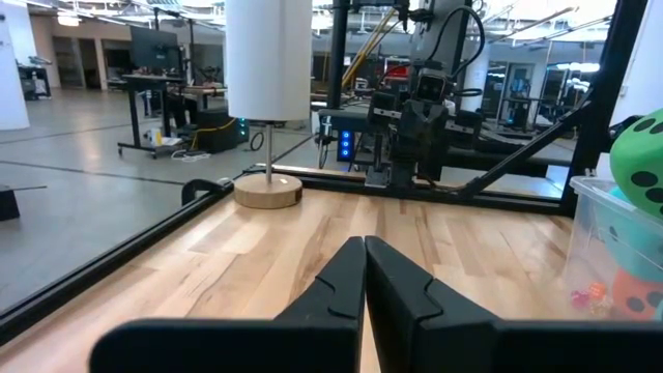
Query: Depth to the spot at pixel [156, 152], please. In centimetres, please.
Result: 426.5 cm
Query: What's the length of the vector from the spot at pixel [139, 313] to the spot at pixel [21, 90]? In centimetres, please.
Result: 634.9 cm
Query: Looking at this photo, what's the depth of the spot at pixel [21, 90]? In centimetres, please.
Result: 476.8 cm
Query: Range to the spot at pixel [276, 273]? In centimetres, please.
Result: 43.9 cm
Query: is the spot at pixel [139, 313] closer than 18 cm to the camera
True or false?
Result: false
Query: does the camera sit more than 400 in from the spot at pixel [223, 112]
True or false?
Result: false
